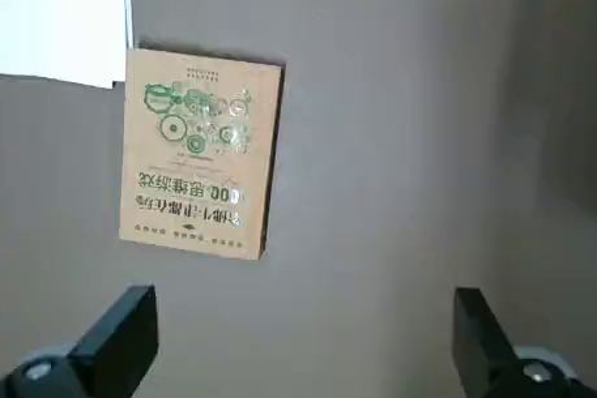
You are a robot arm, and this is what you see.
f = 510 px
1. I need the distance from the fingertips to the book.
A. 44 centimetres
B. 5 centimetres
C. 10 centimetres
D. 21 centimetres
A
